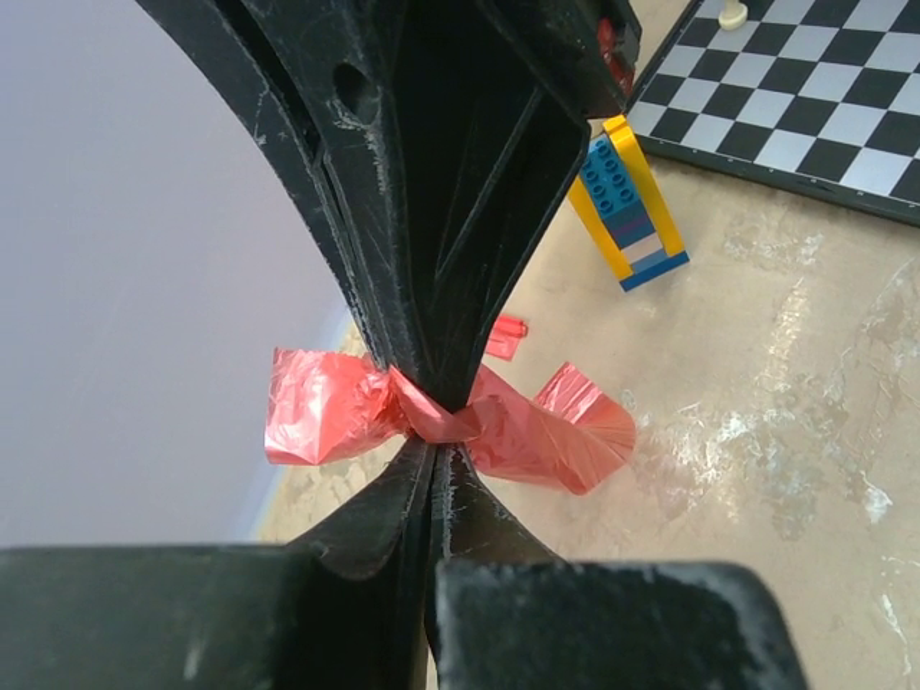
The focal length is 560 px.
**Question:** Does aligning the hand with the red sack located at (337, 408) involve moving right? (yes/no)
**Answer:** No.

